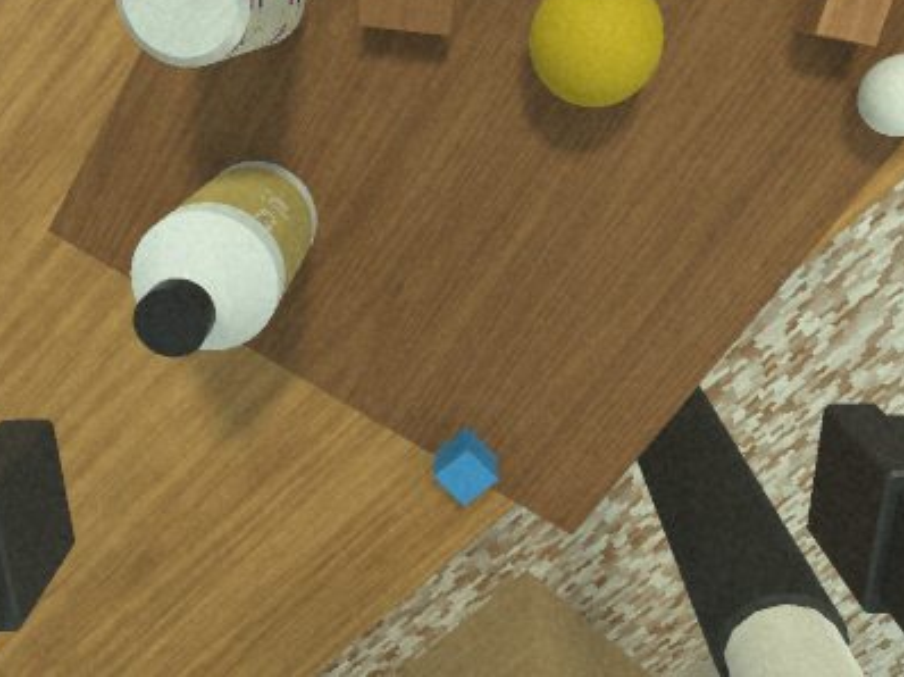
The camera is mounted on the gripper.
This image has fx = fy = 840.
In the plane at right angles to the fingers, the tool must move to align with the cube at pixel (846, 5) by 20.6 centimeters right and 5.2 centimeters up.
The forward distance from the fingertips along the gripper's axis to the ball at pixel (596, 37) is 30.8 centimeters.
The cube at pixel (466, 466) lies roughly 40.9 centimeters from the fingertips.
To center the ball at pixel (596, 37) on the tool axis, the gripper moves 7.6 centimeters right and 3.8 centimeters up.
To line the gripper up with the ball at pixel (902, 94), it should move 23.6 centimeters right and 0.9 centimeters up.
